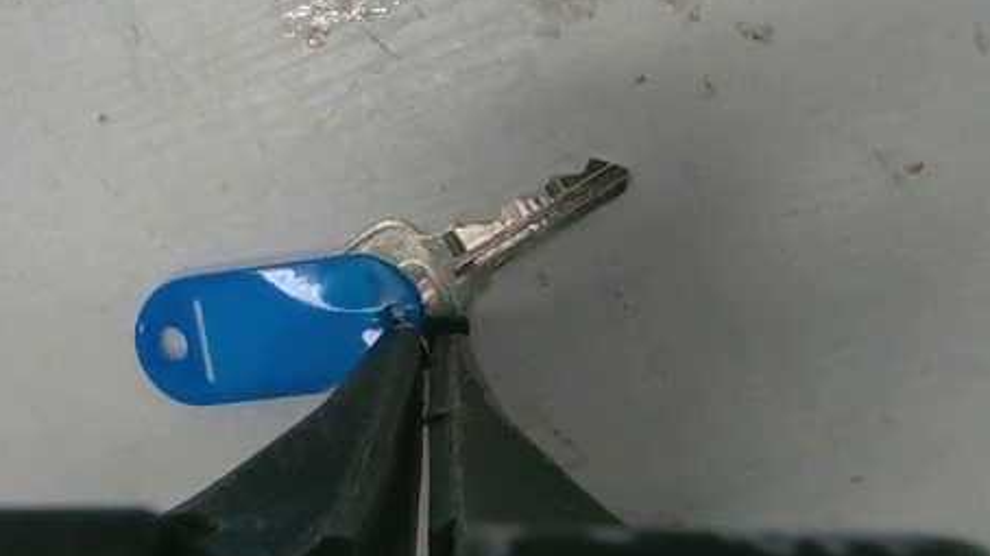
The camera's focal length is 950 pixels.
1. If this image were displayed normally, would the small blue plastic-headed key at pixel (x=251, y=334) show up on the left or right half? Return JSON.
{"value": "left"}
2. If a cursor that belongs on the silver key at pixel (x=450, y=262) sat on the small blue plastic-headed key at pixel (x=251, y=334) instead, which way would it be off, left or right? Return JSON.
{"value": "left"}
